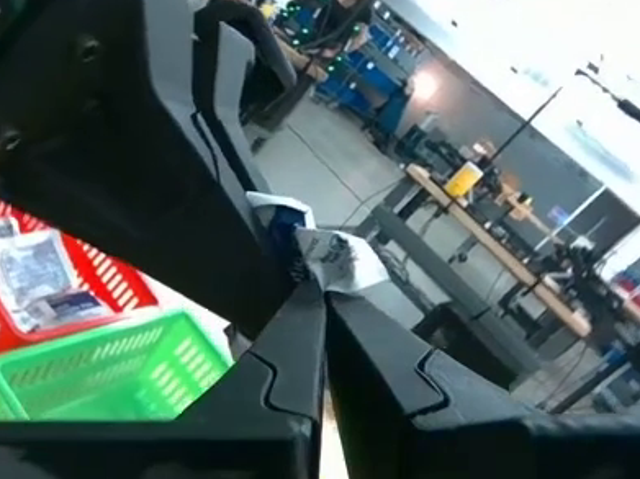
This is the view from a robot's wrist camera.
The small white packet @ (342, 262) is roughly 1.2 centimeters across.
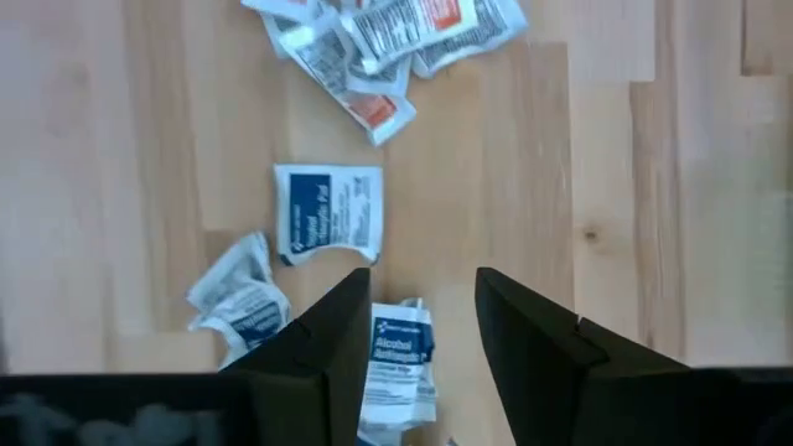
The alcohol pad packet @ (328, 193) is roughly 4.8 centimeters across.
